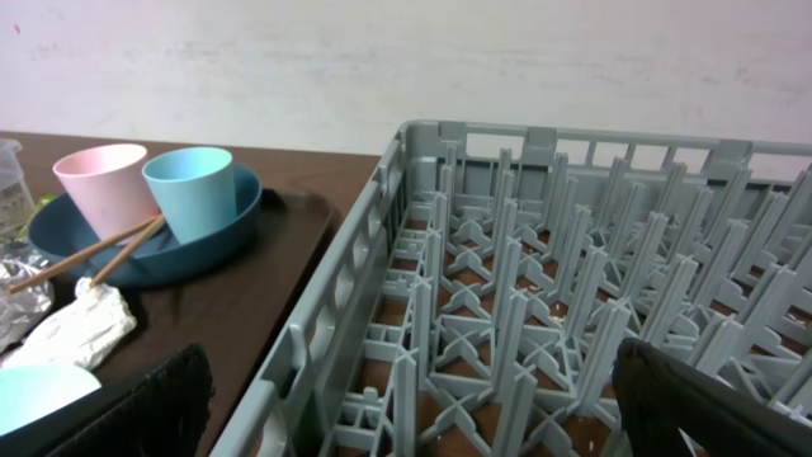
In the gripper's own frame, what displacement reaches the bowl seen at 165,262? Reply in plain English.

Move 7.8 in left, 3.8 in down and 8.7 in forward.

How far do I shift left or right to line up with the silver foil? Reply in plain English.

11.7 in left, roughly.

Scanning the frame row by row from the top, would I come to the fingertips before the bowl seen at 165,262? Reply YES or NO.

NO.

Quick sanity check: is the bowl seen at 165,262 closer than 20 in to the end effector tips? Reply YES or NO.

YES

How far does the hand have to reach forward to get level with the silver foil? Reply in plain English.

Roughly 7.5 in.

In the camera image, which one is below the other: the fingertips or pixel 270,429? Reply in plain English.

In the camera image, pixel 270,429 is below the fingertips.

